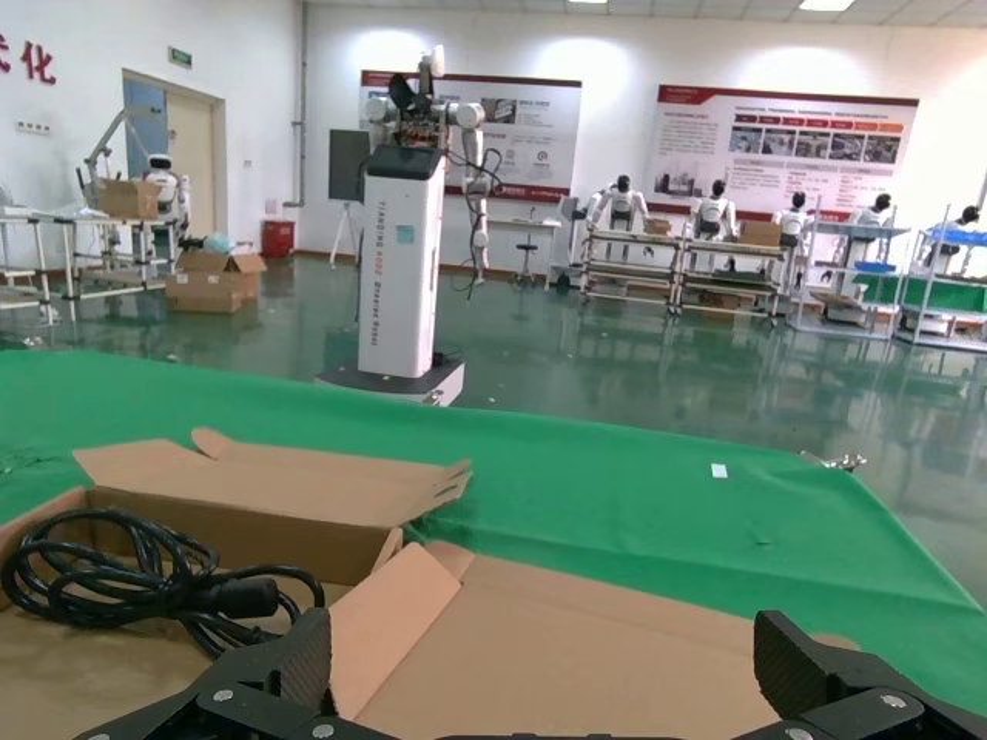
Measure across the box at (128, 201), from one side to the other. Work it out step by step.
Actual size ≈ 29.6 cm
Opposite edges: (127, 218), (130, 180)
Size in the image = √((130 - 127)² + (218 - 180)²) = 38 px
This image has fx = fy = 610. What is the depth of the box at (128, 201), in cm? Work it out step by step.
Depth = focal length · actual size / size in the image = 610 · 29.6 / 38 = 475.2 cm
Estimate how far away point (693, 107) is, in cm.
611.6
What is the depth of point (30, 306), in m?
4.04
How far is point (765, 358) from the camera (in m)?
4.55
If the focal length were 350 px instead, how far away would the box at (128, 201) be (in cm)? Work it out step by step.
Depth = focal length · actual size / size in the image = 350 · 29.6 / 38 = 272.6 cm
